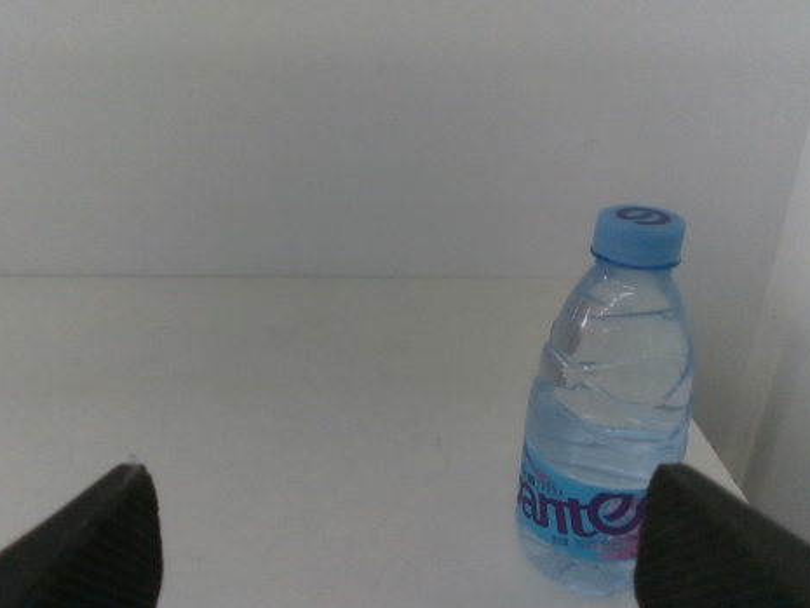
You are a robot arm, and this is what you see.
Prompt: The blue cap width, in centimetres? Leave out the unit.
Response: 2.9

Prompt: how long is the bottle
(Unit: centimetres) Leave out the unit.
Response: 16.2

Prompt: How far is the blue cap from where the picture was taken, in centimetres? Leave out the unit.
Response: 27.5

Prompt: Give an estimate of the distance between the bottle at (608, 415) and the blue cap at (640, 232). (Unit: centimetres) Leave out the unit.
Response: 7.1

